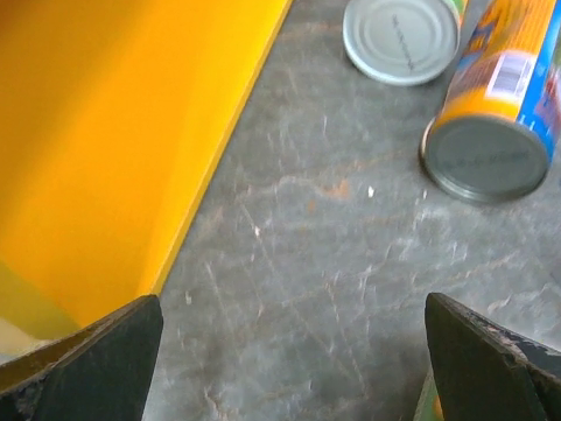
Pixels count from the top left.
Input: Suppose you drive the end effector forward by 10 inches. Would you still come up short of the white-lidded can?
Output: nope
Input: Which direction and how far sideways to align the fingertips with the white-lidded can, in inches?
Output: 2.7 to the right
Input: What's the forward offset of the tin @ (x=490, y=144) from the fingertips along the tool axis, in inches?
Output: 4.3
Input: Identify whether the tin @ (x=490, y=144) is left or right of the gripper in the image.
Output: right
